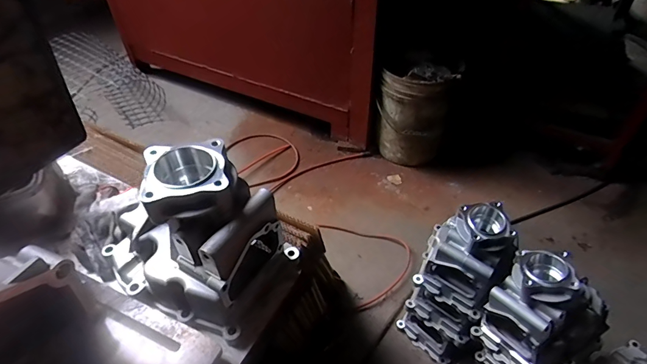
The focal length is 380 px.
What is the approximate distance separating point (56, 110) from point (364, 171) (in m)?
1.317

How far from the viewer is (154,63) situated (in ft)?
6.048

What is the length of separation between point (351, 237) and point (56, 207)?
830 millimetres

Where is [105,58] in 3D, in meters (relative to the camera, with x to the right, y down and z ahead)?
(-0.921, -0.523, 1.656)

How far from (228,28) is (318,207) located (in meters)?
0.821

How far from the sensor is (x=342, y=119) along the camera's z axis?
1.529 m

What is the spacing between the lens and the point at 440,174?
1525 millimetres

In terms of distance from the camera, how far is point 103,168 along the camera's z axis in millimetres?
801

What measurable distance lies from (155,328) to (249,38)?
1309mm

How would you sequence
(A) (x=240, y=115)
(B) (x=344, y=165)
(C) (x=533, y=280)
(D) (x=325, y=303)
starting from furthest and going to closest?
(A) (x=240, y=115), (B) (x=344, y=165), (D) (x=325, y=303), (C) (x=533, y=280)

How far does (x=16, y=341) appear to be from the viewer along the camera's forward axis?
38.7 centimetres

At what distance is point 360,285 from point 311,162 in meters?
0.561

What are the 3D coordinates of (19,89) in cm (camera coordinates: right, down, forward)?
(-16.1, -4.9, 21.0)

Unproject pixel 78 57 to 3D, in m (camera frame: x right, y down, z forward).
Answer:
(-0.991, -0.506, 1.590)

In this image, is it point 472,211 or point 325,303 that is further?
point 325,303

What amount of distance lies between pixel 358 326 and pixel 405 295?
7.78 inches

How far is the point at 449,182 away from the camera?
150.2 centimetres

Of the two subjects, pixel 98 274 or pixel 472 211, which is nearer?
pixel 98 274

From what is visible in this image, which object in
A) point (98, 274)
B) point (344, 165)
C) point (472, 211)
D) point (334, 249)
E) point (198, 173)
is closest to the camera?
point (198, 173)

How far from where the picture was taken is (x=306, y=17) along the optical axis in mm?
1340

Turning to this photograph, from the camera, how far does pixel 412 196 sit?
140.0 centimetres

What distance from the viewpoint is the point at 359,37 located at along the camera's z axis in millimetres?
1248

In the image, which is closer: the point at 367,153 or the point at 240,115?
the point at 367,153
